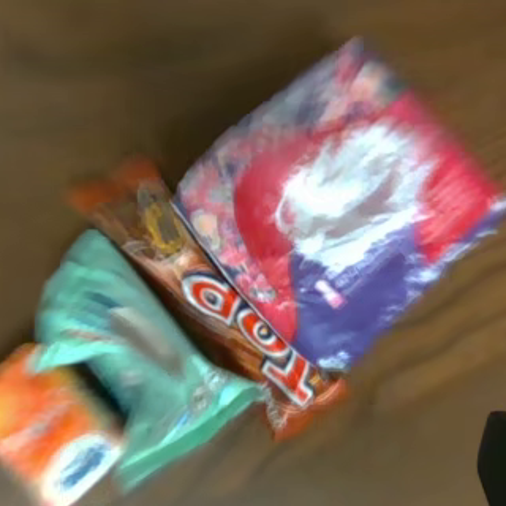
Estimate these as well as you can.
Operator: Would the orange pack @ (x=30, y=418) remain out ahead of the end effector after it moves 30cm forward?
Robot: no
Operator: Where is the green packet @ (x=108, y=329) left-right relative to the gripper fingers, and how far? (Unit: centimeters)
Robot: 4.8 to the left
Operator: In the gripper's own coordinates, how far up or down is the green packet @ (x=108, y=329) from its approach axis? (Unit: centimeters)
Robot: 5.2 down
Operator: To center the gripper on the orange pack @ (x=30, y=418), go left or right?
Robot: left
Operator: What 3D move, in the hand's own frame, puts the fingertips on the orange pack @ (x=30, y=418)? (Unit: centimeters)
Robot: 8.5 to the left, 8.9 down, 12.3 forward
